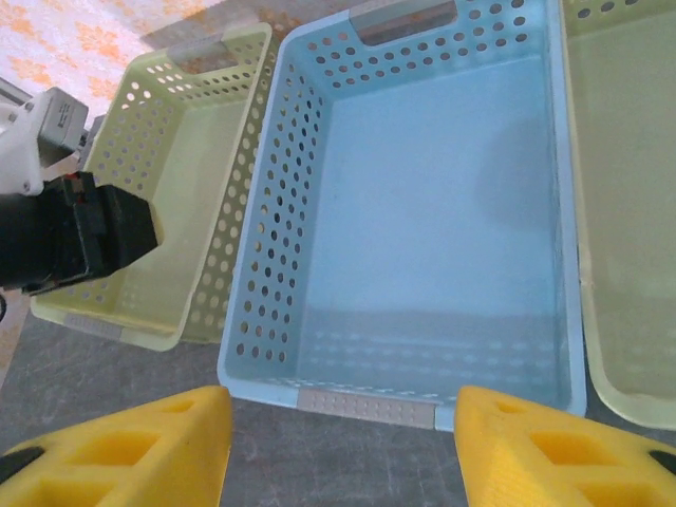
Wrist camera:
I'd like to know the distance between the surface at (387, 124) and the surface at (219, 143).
~206mm.
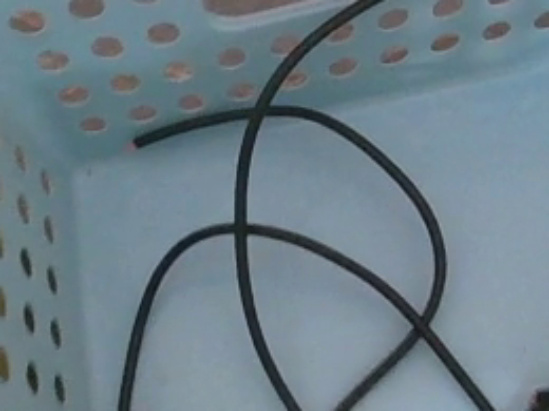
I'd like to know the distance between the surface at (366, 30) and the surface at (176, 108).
~58mm.
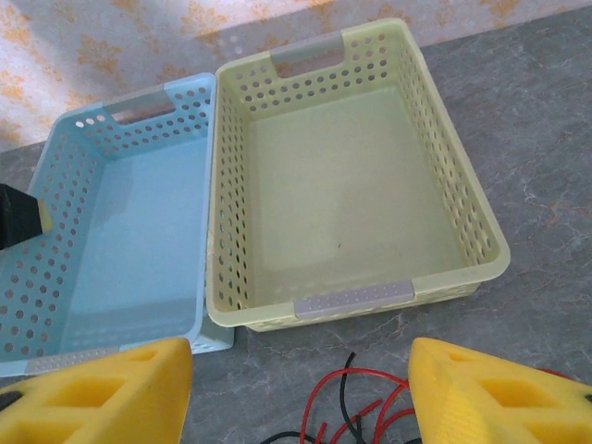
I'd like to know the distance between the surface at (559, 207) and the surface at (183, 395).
~354mm.
